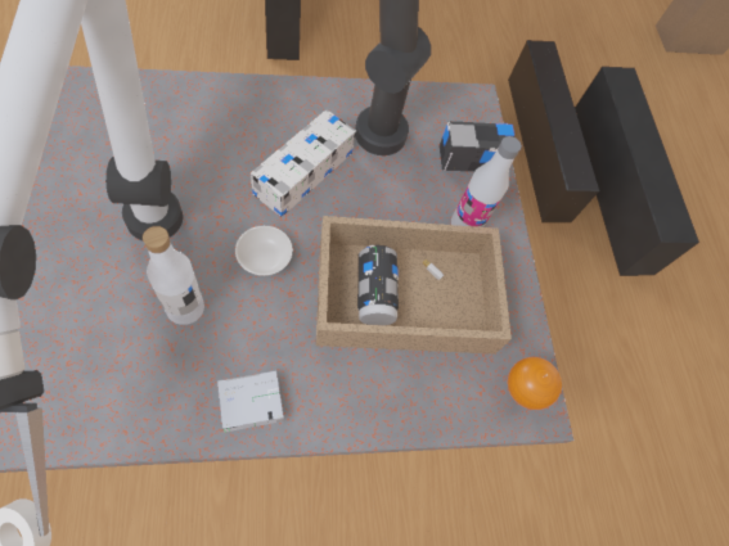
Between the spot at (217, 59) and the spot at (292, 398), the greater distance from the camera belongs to the spot at (217, 59).
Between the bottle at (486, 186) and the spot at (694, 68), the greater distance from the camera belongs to the spot at (694, 68).
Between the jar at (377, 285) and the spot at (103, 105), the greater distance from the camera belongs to the jar at (377, 285).
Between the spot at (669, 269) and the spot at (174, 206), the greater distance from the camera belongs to the spot at (669, 269).
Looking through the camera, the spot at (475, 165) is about 107.7 cm away.
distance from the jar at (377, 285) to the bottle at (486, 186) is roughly 23.7 cm
